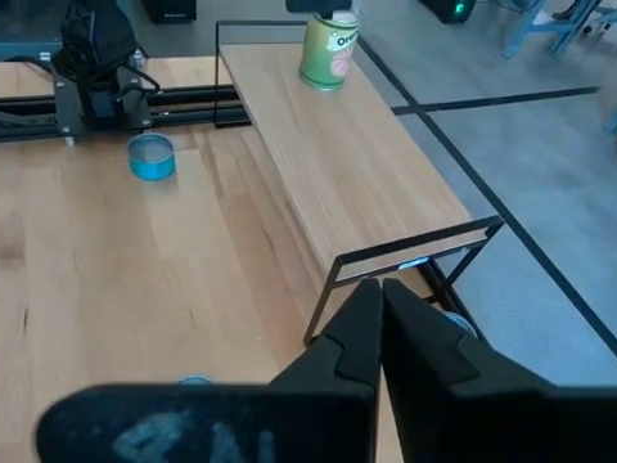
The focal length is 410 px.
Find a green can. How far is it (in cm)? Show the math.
Position in the image: (330, 34)
Edge pixels: (303, 44), (351, 52)
Size in pixels = √((351 - 303)² + (52 - 44)²) = 49 px
Physical size ≈ 6.6 cm
Distance = focal length · physical size / size in pixels = 410 · 6.6 / 49 = 55.2 cm
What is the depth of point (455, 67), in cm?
298.3
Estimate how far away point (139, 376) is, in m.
0.43
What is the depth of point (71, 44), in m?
0.53
